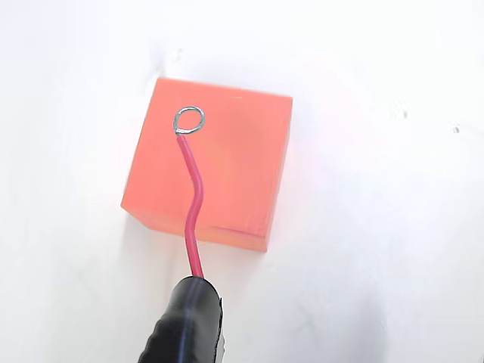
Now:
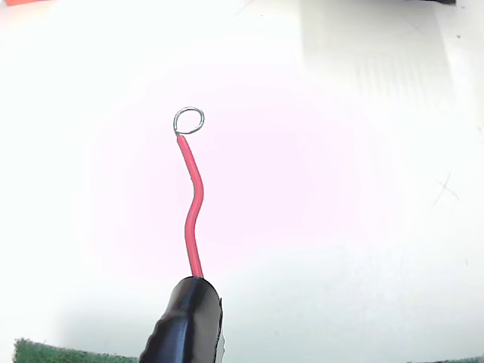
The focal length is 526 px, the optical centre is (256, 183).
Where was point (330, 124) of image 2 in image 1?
out of view
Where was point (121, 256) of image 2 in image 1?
out of view
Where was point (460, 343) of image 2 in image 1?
out of view
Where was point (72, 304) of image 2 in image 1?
out of view
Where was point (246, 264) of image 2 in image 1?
out of view
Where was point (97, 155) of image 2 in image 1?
out of view
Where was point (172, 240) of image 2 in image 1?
out of view
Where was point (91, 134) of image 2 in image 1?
out of view
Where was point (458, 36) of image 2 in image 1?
out of view
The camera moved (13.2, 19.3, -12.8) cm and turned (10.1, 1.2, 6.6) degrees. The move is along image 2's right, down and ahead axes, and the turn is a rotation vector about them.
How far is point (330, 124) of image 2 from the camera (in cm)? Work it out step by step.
Same point in image 1: out of view, so can't triangulate
Estimated depth ≈ 22.9 cm
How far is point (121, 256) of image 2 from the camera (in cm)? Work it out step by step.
Same point in image 1: out of view, so can't triangulate
Estimated depth ≈ 20.7 cm
